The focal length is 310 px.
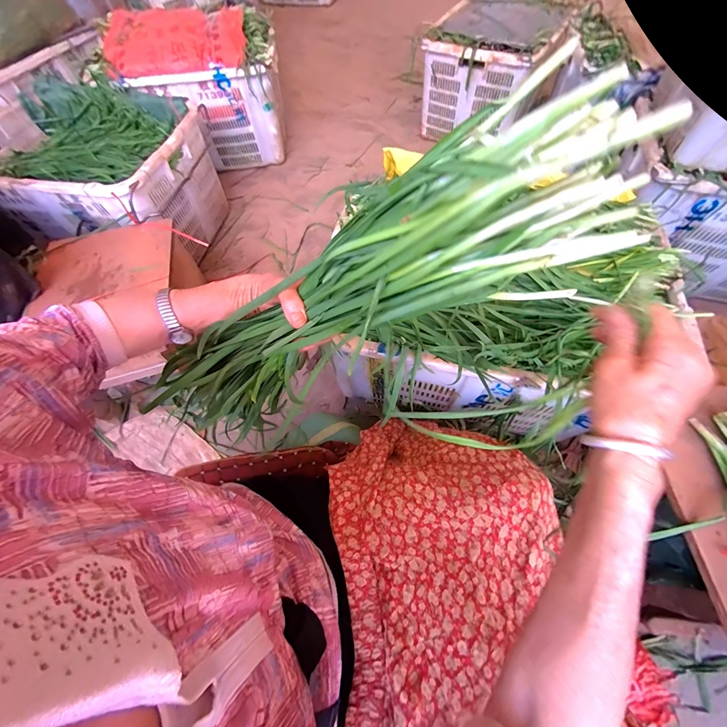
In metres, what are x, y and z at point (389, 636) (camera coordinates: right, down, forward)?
(0.029, 0.304, 0.345)

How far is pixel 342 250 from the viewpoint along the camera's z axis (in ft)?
0.853

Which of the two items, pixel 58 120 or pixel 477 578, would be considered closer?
pixel 477 578

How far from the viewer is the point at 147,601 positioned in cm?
16.1

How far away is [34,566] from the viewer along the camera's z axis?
0.141 metres

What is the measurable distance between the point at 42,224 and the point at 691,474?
1.750m

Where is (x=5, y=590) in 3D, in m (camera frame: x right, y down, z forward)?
(-0.146, 0.092, 0.126)

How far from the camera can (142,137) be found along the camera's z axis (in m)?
1.118

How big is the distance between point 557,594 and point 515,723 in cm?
8.4

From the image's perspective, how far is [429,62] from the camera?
129.7cm

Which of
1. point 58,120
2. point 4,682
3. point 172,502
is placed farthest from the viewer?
point 58,120

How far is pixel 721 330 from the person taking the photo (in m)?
0.912

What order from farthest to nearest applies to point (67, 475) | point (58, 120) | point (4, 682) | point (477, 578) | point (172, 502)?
point (58, 120), point (477, 578), point (172, 502), point (67, 475), point (4, 682)

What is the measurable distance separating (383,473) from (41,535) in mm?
358

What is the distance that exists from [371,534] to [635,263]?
63.8 cm

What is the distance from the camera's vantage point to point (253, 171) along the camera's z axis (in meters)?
1.487

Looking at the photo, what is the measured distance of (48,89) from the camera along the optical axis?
1116 mm

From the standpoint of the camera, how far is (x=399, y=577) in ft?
1.269

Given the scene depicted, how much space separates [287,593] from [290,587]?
0.061ft

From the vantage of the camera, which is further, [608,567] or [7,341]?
[7,341]

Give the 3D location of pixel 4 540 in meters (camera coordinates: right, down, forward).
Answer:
(-0.163, 0.081, 0.141)

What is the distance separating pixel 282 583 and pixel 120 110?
1.527 m

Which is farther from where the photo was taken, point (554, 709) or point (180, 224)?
point (180, 224)
